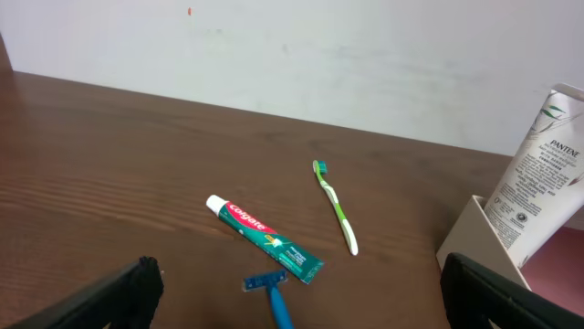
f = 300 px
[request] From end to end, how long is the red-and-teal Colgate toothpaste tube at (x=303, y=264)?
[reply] ~0.144m.
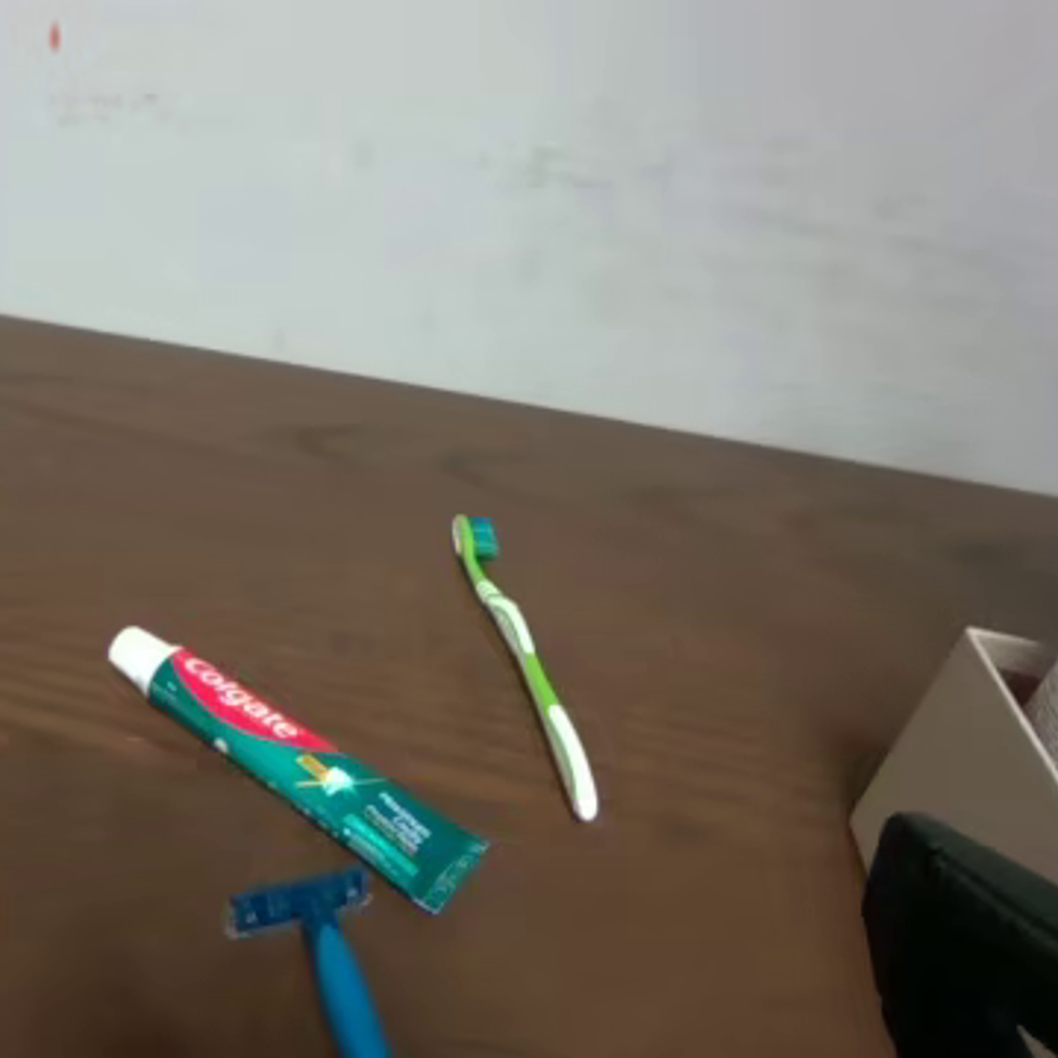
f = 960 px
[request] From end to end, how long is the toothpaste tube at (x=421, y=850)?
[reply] ~0.145m.
